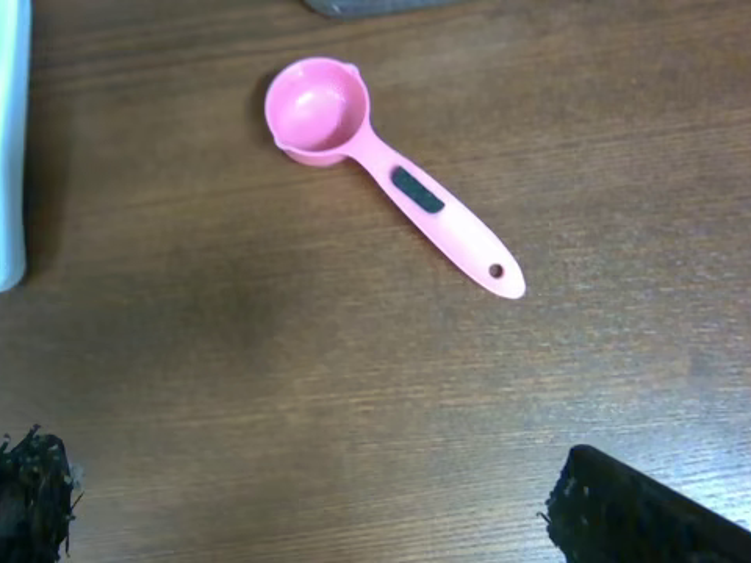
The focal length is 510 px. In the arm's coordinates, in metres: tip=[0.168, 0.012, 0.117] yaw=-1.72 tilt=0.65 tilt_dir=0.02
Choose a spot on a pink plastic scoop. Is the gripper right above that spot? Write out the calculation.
Pink plastic scoop: at (318, 94)
Going straight down, the gripper lands at: (356, 423)
Error right in the picture ~ -0.017 m
Error up in the picture ~ 0.150 m
Picture right, in the arm's axes = (cos(yaw), sin(yaw)) = (cos(-1.72), sin(-1.72)) = (-0.149, -0.989)
Picture up, in the arm's axes = (-sin(yaw), cos(yaw)) = (0.989, -0.149)
Move = error right * picture right + error up * picture up = -0.017 * (-0.149, -0.989) + 0.150 * (0.989, -0.149) = (0.151, -0.006) m
Goal = tip + move = (0.168, 0.012) + (0.151, -0.006) = (0.319, 0.006) m
Length of the move = sqrt(0.151**2 + (-0.006)**2) = 0.151 m
Lined up (within 0.02 m)? 0.151 >= 0.02, so no
